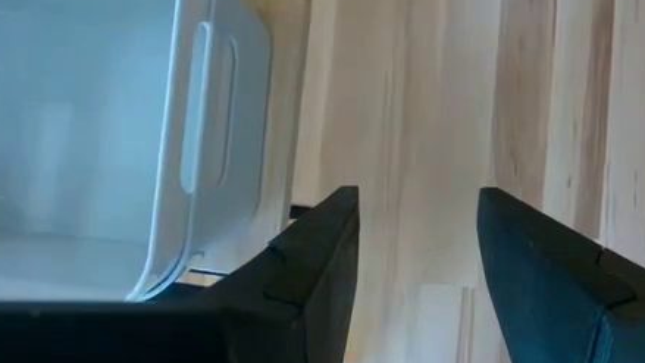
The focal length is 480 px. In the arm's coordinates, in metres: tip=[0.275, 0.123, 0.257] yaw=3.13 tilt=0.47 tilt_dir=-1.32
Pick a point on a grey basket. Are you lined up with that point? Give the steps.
Grey basket: pixel (58, 110)
Spot straight below the gripper: (442, 186)
Offset right in the image ~ -0.203 m
Offset up in the image ~ 0.043 m
Image right, in the arm's axes = (cos(yaw), sin(yaw)) = (cos(3.13), sin(3.13)) = (-1.000, 0.012)
Image up, in the arm's axes = (-sin(yaw), cos(yaw)) = (-0.012, -1.000)
Move = offset right * image right + offset up * image up = -0.203 * (-1.000, 0.012) + 0.043 * (-0.012, -1.000) = (0.202, -0.045) m
Goal = tip + move = (0.275, 0.123) + (0.202, -0.045) = (0.477, 0.078) m
Length of the move = sqrt(0.202**2 + (-0.045)**2) = 0.207 m
Lined up (within 0.02 m)? 0.207 >= 0.02, so no
